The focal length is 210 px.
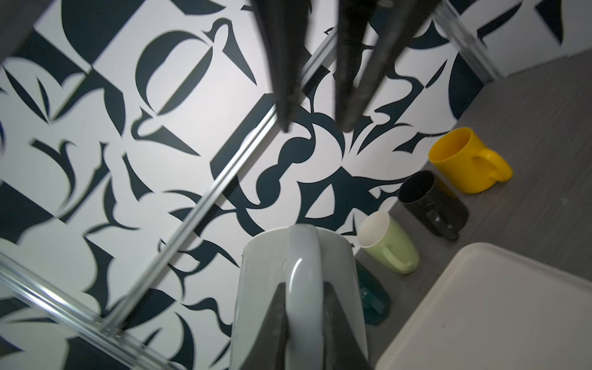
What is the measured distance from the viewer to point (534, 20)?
47.5 cm

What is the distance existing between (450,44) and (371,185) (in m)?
0.457

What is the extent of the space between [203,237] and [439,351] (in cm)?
54.9

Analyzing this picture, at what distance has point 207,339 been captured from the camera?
1.939 feet

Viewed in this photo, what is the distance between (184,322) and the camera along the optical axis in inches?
22.83

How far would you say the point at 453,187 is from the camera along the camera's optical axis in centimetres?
45.5

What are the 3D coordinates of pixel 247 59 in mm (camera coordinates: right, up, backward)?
(-150, 290, -548)

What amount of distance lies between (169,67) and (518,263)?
770 mm

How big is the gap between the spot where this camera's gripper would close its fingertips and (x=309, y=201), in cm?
50.9

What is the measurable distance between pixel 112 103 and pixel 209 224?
0.370 m

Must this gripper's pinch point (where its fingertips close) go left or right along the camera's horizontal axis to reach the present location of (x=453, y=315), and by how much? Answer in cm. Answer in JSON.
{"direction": "right", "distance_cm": 21.7}

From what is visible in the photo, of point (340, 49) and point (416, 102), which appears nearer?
point (340, 49)

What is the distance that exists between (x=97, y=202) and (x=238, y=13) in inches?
22.90

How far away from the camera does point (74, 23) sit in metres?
0.495

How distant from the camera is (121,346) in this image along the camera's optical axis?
0.541m

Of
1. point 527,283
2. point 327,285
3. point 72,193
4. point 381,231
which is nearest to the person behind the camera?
point 327,285

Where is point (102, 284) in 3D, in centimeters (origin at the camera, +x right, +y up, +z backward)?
(-52.9, -26.4, -54.3)

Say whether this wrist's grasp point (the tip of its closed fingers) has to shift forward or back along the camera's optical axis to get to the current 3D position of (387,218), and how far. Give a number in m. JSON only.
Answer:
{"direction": "forward", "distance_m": 0.317}

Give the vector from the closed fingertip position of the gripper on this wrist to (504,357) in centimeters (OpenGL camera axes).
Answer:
(22.7, -14.1, -14.0)

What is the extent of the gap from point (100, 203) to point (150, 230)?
13.6 cm

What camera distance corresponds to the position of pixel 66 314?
518 millimetres

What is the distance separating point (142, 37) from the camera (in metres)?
0.513

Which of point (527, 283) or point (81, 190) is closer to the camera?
point (527, 283)

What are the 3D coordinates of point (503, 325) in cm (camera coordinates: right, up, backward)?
(24.2, -16.9, -25.1)

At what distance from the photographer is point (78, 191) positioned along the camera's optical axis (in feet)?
1.707

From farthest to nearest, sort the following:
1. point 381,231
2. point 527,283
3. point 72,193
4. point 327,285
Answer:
point 72,193
point 381,231
point 527,283
point 327,285

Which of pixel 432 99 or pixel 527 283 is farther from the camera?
pixel 432 99
